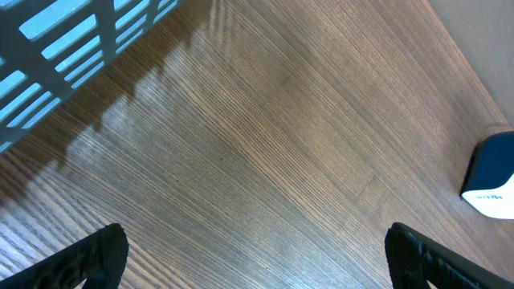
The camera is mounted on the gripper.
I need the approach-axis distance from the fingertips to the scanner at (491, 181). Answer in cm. Estimated 23.4 cm.
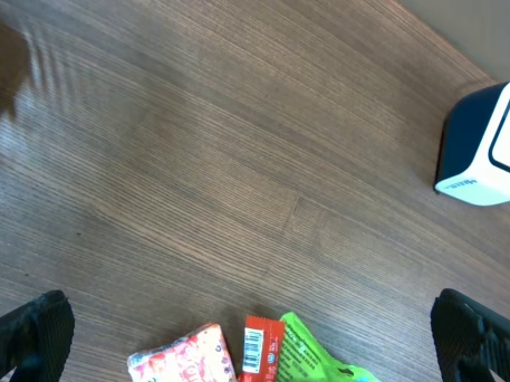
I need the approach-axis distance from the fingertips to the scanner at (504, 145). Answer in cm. Estimated 28.1 cm.
